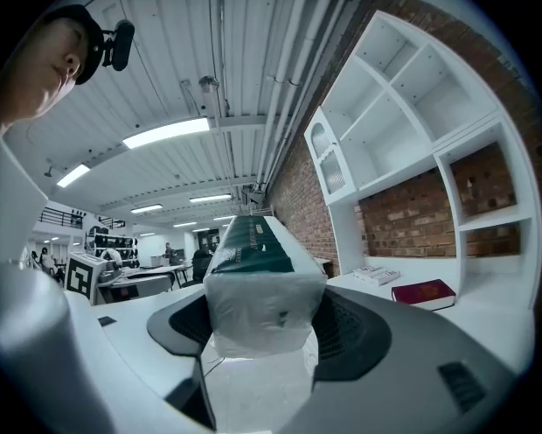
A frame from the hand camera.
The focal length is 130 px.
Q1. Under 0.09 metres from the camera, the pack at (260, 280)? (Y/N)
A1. Y

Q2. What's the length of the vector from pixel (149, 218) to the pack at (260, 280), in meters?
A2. ~5.68 metres

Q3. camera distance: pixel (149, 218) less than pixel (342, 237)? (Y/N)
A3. N

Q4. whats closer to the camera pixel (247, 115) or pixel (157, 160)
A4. Pixel (247, 115)

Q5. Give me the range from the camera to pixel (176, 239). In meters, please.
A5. ~4.02 metres

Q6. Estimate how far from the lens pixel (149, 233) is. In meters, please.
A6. ~3.69 metres

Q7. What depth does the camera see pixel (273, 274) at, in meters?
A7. ~0.06 metres

